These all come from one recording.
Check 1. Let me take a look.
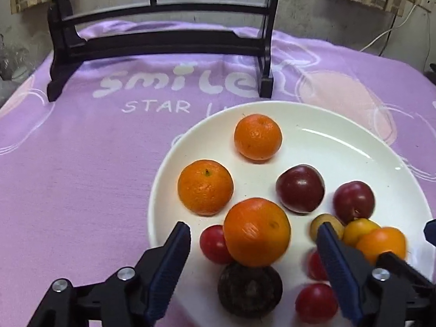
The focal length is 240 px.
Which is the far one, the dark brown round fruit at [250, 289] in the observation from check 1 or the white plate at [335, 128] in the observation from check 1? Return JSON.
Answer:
{"result": "white plate"}
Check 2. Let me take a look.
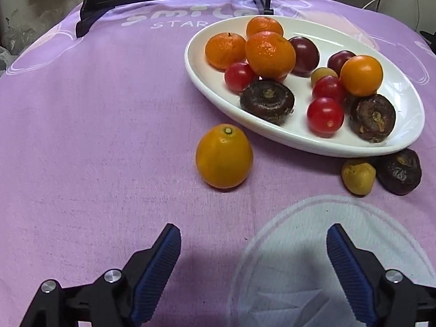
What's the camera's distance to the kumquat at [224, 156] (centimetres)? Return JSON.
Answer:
{"result_cm": 13.9}
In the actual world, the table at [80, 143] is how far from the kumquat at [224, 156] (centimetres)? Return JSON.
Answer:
{"result_cm": 13.5}
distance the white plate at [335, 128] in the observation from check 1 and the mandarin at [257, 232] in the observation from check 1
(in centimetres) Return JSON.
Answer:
{"result_cm": 17.9}
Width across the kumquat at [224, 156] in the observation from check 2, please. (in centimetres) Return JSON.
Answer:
{"result_cm": 3.6}
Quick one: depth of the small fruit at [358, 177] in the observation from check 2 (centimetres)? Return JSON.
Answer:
{"result_cm": 16.0}
